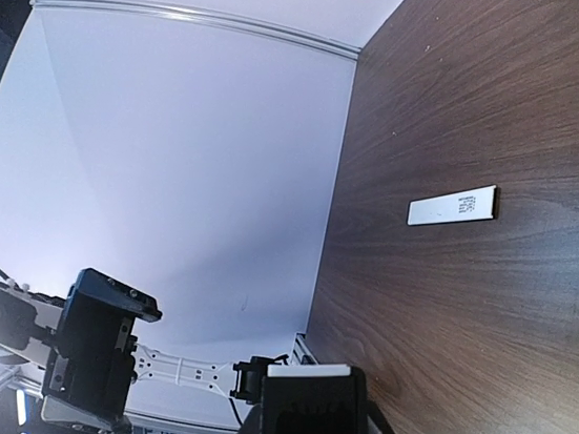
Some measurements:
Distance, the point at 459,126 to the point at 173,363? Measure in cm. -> Approximately 55.7 cm.
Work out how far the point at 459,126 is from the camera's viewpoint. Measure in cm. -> 34.5 cm from the camera.
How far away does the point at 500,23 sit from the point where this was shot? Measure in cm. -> It's about 28.3 cm away.
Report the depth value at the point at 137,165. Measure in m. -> 0.777 m.
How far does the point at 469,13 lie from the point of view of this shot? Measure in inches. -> The camera is 13.6 in from the point at 469,13.
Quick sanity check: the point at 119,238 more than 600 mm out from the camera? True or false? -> True.
